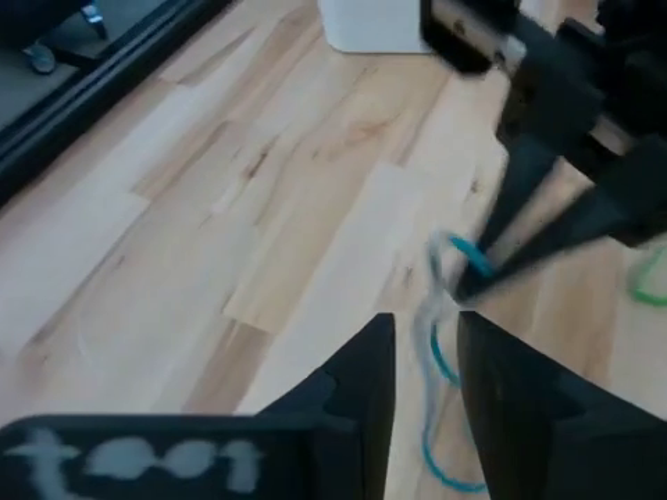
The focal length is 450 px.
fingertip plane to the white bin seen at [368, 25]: 0.328 m
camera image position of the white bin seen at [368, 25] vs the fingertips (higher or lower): Higher
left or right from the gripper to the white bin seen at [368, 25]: Left
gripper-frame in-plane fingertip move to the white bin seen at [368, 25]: 0.028 m left, then 0.108 m up
